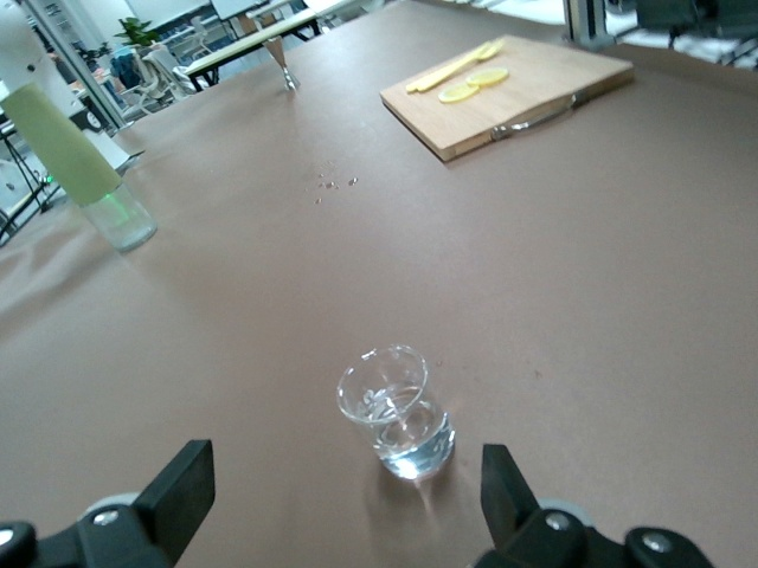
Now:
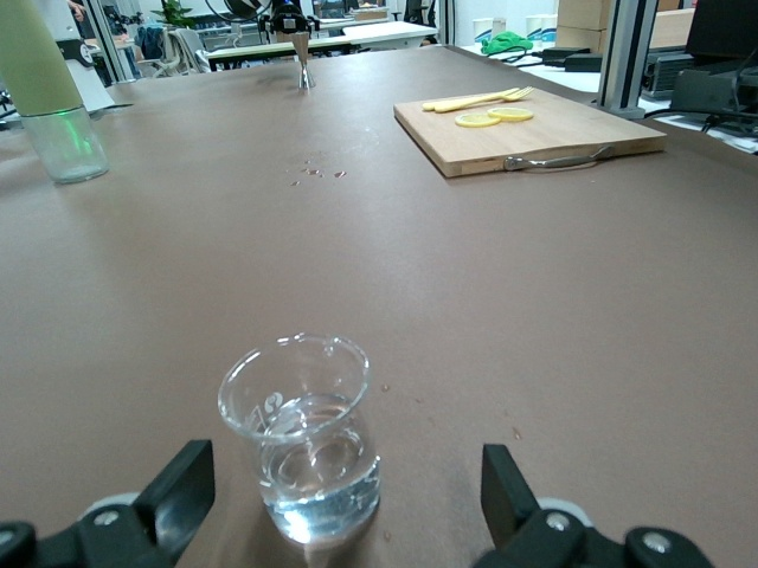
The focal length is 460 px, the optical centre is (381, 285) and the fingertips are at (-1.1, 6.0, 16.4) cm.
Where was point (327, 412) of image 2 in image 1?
[405, 392]
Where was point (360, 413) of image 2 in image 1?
[427, 390]
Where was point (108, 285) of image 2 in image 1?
[205, 334]
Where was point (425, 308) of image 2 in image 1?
[453, 292]
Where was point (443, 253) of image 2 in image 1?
[457, 239]
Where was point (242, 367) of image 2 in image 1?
[343, 380]
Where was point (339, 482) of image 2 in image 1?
[424, 436]
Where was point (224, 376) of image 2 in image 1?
[335, 390]
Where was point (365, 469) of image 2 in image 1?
[439, 423]
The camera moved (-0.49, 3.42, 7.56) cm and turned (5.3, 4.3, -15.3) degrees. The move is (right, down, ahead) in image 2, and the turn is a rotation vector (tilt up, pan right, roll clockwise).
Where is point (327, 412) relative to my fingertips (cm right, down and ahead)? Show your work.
In image 1: (405, 392)
Lens distortion: small
With the camera's turn undone = (405, 392) rotated by (-5.3, -4.3, 15.3) degrees = (335, 436)
Shift in y = 436 - 412 = 24 px
Pixels from centre = 436 - 285 = 151 px
Depth = (focal length × move down - pixels from centre × move ahead) / shift = (460 × 3.42 - 151 × 7.56) / 24 = (1573.2 - 1141.56) / 24 = 431.64 / 24 = 18.0 cm
Right of the camera = (x - centre x) × depth / focal length = (327 - 381) × 18.0 / 460 = -2.1 cm
Down from the camera = (y - centre y) × depth / focal length = (412 - 285) × 18.0 / 460 = 5.0 cm
Offset = (right, down, depth) - fingertips = (-2.1, 5.0, 18.0) - (-1.1, 6.0, 16.4) = (-1.0, -1.0, 1.6) cm
Between the fingers? no
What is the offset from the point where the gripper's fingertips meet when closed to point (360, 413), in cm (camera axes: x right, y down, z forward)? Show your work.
In image 1: (427, 390)
Lens distortion: small, but the point shifts too little to triangulate reliably
Depth ≈ 20.4 cm
Right of the camera = (x - centre x) × depth / focal length = (360 - 381) × 20.4 / 460 = -0.9 cm
Down from the camera = (y - centre y) × depth / focal length = (413 - 285) × 20.4 / 460 = 5.7 cm
Offset = (right, down, depth) - fingertips = (-0.9, 5.7, 20.4) - (-1.1, 6.0, 16.4) = (0.2, -0.3, 4.0) cm
Between the fingers? no
